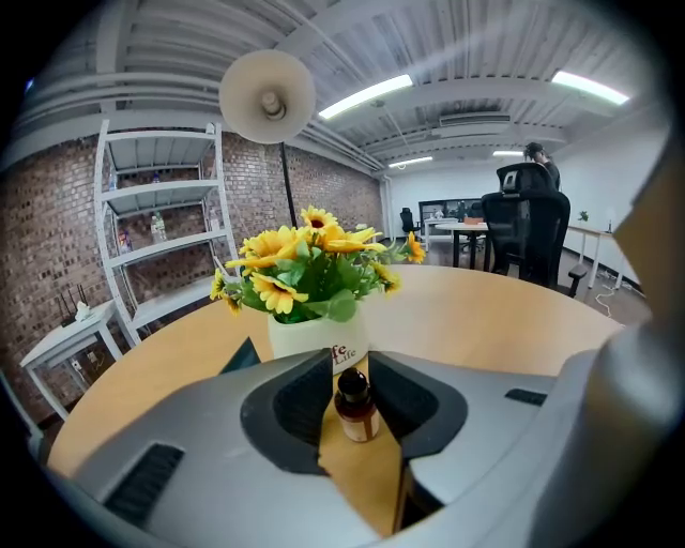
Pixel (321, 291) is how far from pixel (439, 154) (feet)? 19.1 feet
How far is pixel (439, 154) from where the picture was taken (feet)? 12.6 feet
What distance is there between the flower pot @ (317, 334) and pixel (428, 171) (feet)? 19.4 feet
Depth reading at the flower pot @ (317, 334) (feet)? 0.5 feet
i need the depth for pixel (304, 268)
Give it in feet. 0.4 feet
